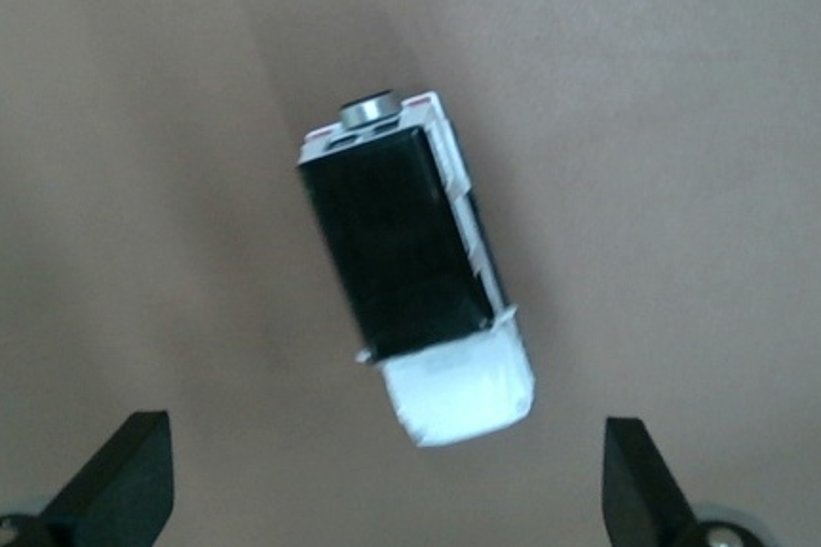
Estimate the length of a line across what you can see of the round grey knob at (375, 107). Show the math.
Physical size ≈ 2.0 cm
Edge pixels: (340, 119), (397, 100)
Size in the image = √((397 − 340)² + (119 − 100)²) = 60 px
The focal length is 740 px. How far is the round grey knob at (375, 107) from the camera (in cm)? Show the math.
Distance from the camera = focal length × physical size / size in the image = 740 × 2.0 / 60 = 24.7 cm
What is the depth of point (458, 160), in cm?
26.6
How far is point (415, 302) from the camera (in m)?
0.231
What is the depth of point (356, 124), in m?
0.240
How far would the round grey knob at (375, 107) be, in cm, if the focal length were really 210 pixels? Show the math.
Distance from the camera = focal length × physical size / size in the image = 210 × 2.0 / 60 = 7.0 cm
